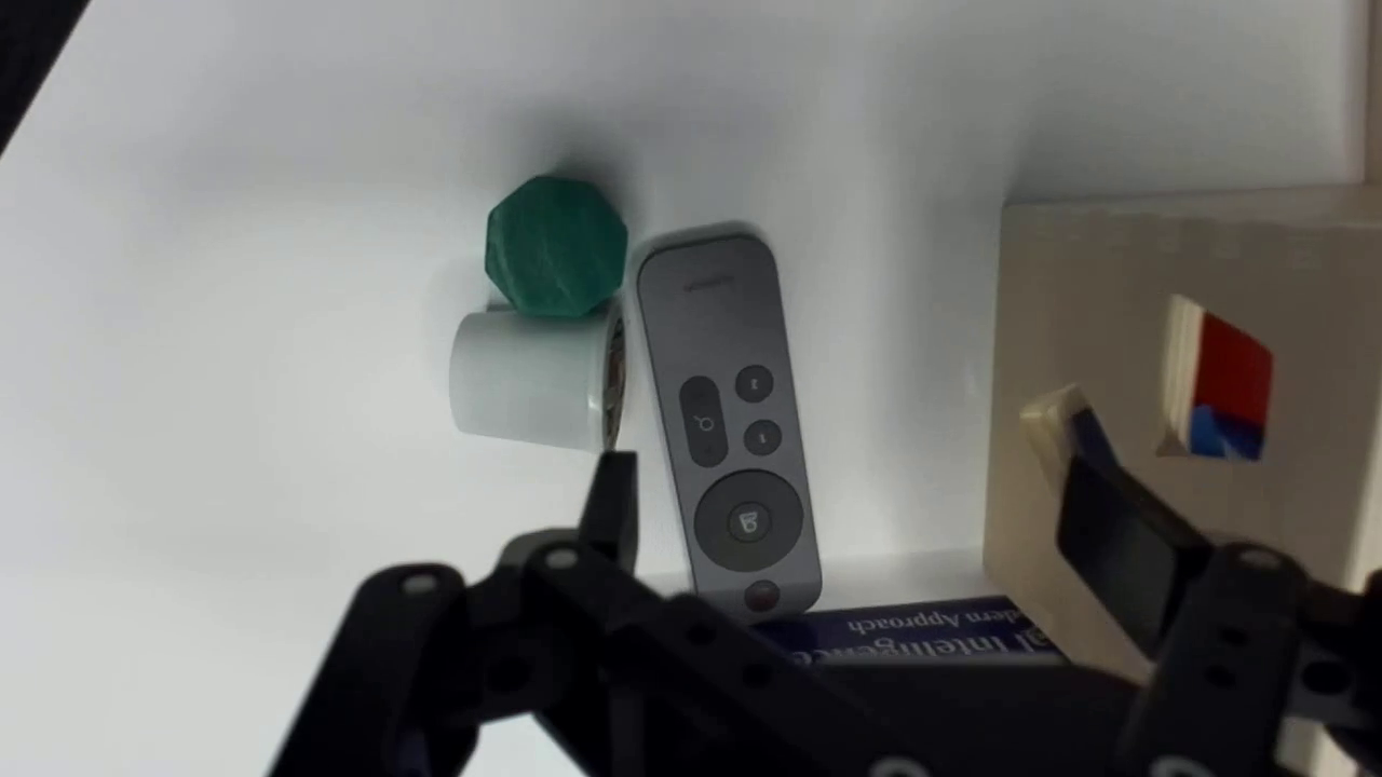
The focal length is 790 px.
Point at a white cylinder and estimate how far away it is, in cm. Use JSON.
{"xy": [529, 377], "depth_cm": 22.5}
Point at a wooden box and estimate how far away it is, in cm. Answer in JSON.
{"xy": [1080, 312], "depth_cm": 23.3}
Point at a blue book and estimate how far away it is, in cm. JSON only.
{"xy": [917, 630], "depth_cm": 28.7}
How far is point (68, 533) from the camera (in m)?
0.261
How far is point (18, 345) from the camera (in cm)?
24.4
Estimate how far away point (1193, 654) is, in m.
0.088
